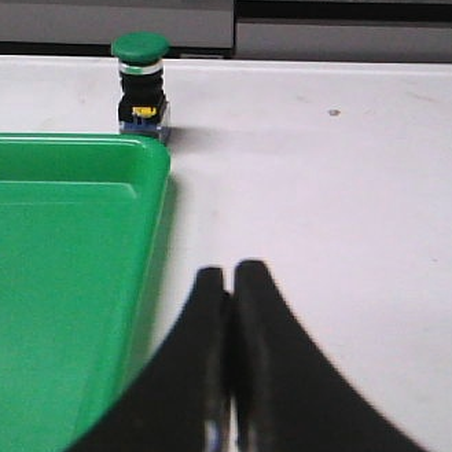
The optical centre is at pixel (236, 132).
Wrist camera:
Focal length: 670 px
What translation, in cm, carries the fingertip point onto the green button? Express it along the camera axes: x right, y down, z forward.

[-6.7, -8.7, 32.1]

